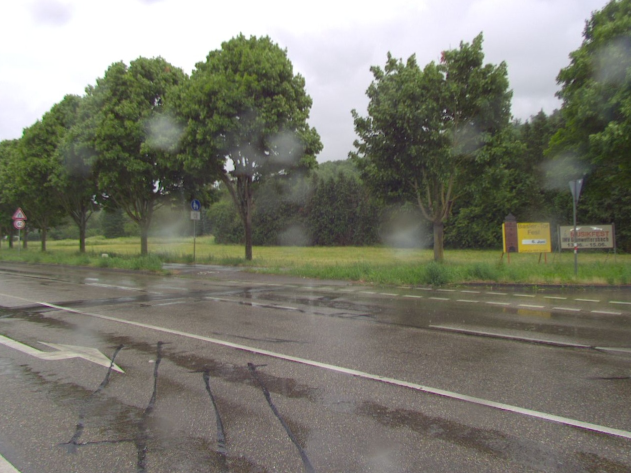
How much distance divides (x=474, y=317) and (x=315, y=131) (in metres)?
12.2

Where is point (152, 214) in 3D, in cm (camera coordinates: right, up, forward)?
(-1042, 136, 3136)

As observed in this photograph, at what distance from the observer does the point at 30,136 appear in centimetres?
3429

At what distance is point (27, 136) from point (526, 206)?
39.9 metres

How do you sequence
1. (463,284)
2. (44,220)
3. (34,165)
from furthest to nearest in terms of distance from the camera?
(44,220), (34,165), (463,284)

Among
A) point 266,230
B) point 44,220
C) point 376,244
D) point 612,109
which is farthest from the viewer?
point 266,230

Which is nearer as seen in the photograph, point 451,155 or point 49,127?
point 451,155

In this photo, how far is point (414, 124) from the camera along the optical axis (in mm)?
19201

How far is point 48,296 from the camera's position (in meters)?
12.4

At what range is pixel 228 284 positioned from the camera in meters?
16.6

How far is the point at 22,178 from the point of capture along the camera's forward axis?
1344 inches

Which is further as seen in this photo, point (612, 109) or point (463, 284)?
point (612, 109)

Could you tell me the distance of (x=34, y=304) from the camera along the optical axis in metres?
10.6

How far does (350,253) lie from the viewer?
47.1 metres

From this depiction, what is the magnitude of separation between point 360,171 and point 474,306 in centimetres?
863

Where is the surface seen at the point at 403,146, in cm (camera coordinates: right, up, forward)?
(348, 351, 2010)

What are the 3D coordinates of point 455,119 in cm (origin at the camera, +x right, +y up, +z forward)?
(557, 457, 2024)

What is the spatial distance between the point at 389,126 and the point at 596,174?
8.96 metres

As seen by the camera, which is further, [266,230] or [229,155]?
[266,230]

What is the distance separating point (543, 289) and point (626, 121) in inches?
383

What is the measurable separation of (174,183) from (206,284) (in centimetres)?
1748

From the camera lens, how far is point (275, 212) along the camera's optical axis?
66.4 metres

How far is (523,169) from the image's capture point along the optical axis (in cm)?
4555
